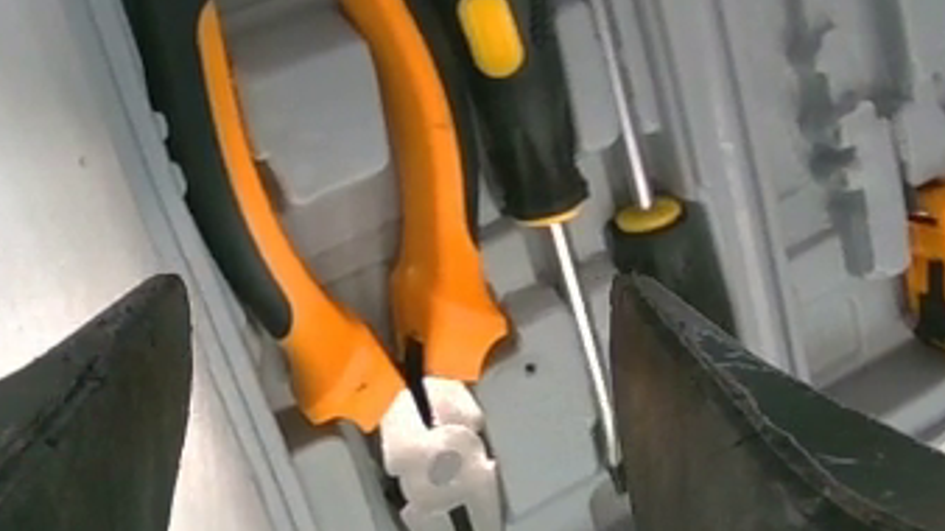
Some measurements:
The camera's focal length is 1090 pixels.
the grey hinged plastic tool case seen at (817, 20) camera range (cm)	26.5
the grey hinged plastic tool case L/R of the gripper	right
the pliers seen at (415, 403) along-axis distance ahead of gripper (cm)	2.5
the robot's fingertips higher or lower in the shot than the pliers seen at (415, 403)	higher
